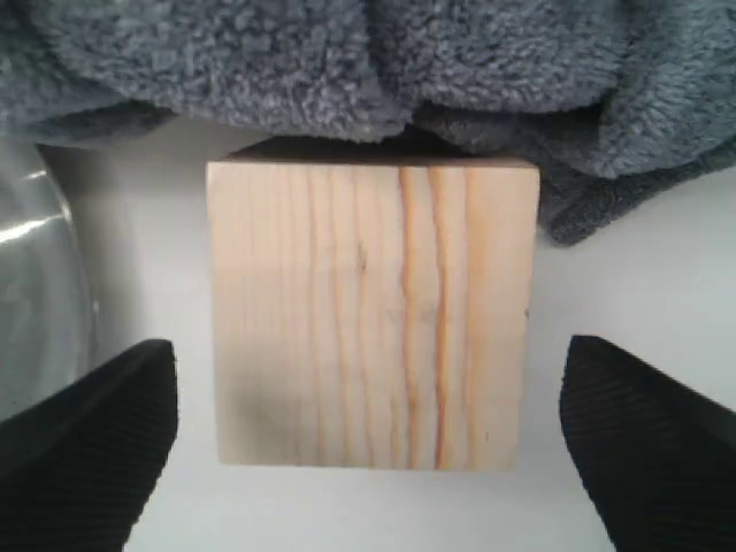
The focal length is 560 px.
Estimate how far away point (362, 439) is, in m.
0.15
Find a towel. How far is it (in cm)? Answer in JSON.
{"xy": [368, 69], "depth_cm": 10.5}
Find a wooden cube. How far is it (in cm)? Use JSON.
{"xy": [374, 316], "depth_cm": 13.9}
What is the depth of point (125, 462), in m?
0.10
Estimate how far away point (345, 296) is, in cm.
13.8
